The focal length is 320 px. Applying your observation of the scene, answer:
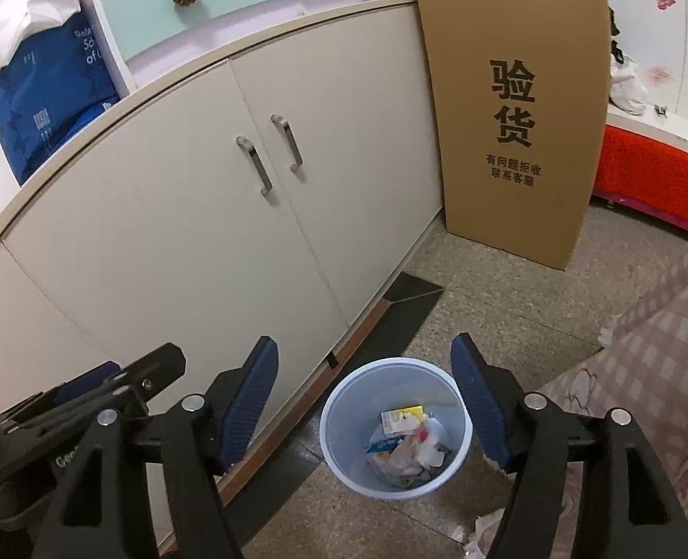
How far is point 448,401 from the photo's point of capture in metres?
0.510

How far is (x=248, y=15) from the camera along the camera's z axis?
395mm

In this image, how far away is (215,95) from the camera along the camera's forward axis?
1.124ft

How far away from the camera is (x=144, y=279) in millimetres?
364

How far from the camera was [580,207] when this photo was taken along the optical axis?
632mm

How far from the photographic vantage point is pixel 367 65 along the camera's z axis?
0.517 m

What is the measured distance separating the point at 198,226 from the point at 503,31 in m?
0.683

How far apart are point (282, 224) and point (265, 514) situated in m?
0.685

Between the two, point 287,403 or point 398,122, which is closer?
point 398,122

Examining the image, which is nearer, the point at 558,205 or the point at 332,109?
the point at 332,109

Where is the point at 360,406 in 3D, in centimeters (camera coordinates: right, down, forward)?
(2.9, 24.8, 58.6)

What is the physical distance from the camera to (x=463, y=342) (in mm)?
104

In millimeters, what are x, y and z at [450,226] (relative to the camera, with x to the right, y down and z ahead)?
(352, -176, 1008)

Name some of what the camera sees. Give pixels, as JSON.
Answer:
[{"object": "pink checked bedspread", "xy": [672, 379]}, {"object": "crumpled tissue", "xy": [484, 533]}]

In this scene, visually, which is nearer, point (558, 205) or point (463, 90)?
point (463, 90)

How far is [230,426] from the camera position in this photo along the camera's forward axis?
74 mm

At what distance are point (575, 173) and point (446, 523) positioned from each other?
0.851 meters

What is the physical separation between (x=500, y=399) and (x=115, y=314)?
1.442 feet
